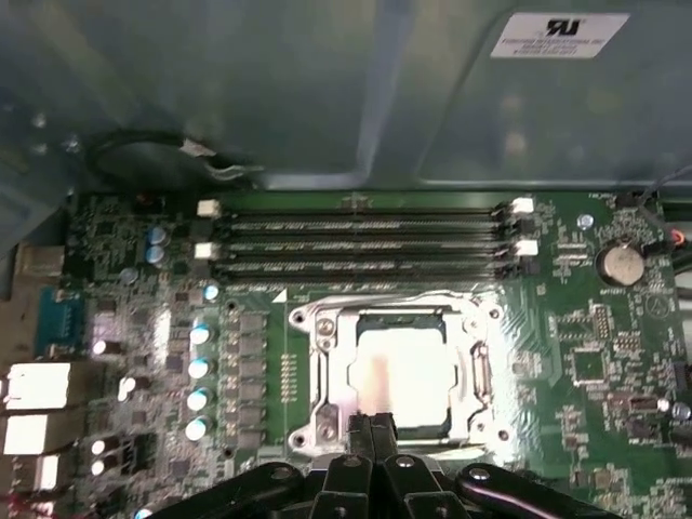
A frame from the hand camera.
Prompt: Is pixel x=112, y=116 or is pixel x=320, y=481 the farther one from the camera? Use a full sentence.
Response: When pixel x=112, y=116 and pixel x=320, y=481 are compared by camera distance, the farther is pixel x=112, y=116.

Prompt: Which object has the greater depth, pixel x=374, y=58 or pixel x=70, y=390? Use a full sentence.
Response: Measured from the camera, the farther of pixel x=374, y=58 and pixel x=70, y=390 is pixel x=70, y=390.

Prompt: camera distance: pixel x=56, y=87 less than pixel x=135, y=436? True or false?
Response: true

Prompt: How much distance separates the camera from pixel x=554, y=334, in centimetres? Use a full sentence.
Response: The range from the camera to pixel x=554, y=334 is 20.9 cm.

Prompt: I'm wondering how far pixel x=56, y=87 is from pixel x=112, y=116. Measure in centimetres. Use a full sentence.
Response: Pixel x=112, y=116 and pixel x=56, y=87 sit about 1.9 cm from each other.

